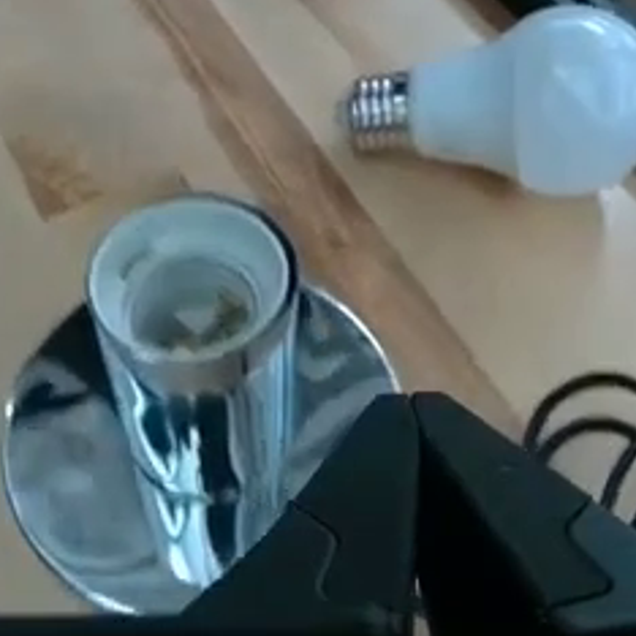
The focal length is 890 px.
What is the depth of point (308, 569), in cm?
6.4
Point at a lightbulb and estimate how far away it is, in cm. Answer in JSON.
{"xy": [536, 107], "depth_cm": 25.8}
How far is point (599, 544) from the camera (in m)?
0.07
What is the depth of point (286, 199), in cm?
28.0
